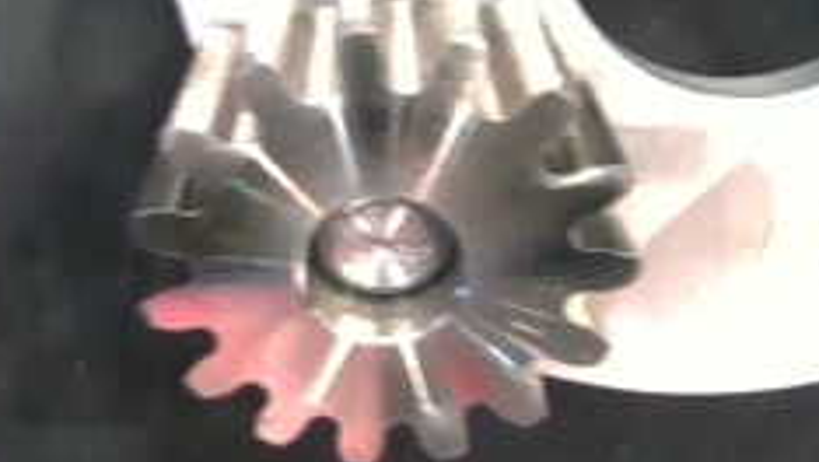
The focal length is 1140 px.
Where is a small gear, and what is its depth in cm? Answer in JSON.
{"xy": [393, 173], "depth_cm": 10.6}
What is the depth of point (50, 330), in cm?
16.4
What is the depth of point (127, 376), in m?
0.168
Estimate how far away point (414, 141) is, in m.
0.105
